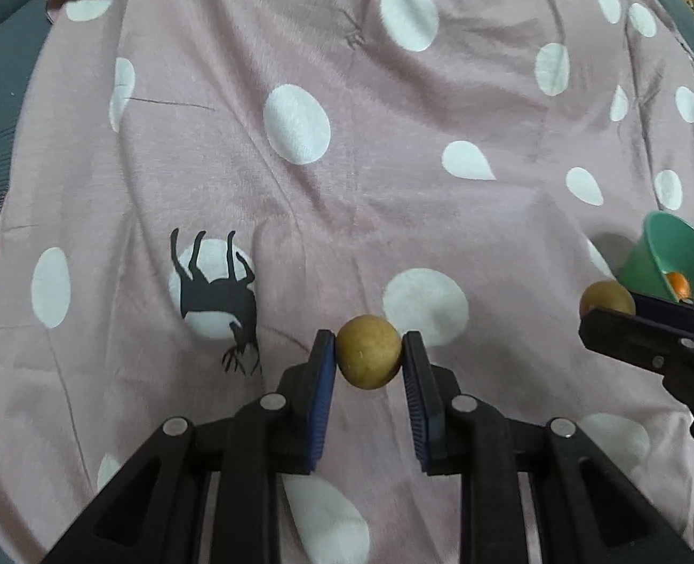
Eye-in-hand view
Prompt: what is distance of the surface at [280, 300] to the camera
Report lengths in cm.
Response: Around 20.4cm

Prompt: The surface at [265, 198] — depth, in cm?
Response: Around 23.8cm

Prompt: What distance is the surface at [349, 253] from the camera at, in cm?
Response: Around 27.7cm

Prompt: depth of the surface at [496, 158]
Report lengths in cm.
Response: Around 34.4cm

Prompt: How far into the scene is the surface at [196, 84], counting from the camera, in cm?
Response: Around 21.1cm

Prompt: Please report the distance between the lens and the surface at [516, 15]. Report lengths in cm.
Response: Around 22.9cm

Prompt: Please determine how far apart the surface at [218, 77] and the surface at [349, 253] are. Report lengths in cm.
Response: Around 19.2cm

